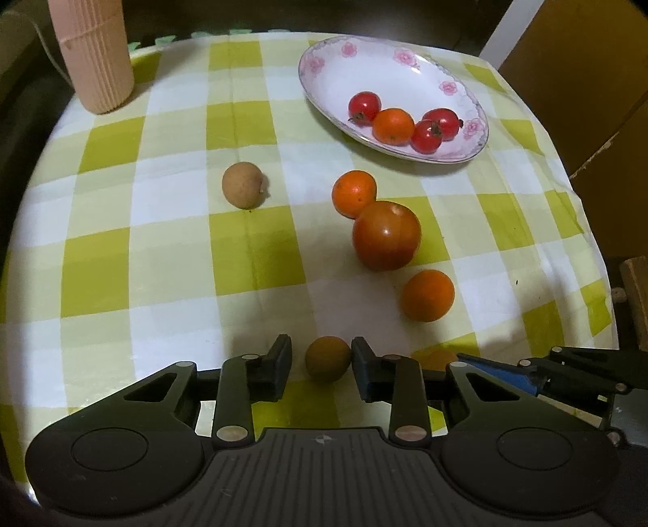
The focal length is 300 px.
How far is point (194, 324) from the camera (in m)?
0.162
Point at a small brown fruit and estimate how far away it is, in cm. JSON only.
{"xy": [327, 360], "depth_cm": 15.4}
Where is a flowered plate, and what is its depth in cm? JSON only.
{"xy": [324, 69], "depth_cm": 23.9}
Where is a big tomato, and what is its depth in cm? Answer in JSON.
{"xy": [386, 235], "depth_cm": 17.0}
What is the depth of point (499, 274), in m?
0.221
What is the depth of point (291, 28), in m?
0.277
